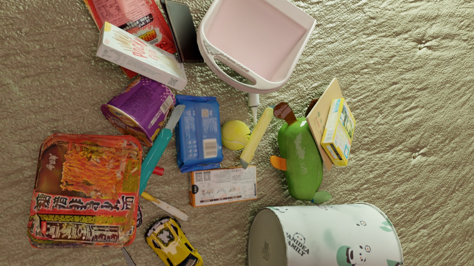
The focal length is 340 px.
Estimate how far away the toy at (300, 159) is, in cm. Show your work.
Opposite edges: (279, 102), (317, 203)
Physical size parallel to the image plane ~ 25.1 cm
Size in the image = sqrt((317 - 279)**2 + (203 - 102)**2) = 108 px
Depth = focal length * physical size / size in the image = 340 * 25.1 / 108 = 79.0 cm
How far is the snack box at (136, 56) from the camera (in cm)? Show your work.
Opposite edges: (99, 37), (187, 81)
Physical size parallel to the image plane ~ 17.5 cm
Size in the image = sqrt((187 - 99)**2 + (81 - 37)**2) = 98 px
Depth = focal length * physical size / size in the image = 340 * 17.5 / 98 = 60.7 cm
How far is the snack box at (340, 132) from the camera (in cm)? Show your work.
Opposite edges: (345, 100), (332, 162)
Physical size parallel to the image plane ~ 15.0 cm
Size in the image = sqrt((345 - 332)**2 + (162 - 100)**2) = 63 px
Depth = focal length * physical size / size in the image = 340 * 15.0 / 63 = 81.0 cm
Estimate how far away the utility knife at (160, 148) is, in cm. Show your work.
Opposite edges: (184, 105), (139, 194)
Physical size parallel to the image plane ~ 19.1 cm
Size in the image = sqrt((184 - 139)**2 + (194 - 105)**2) = 100 px
Depth = focal length * physical size / size in the image = 340 * 19.1 / 100 = 64.9 cm
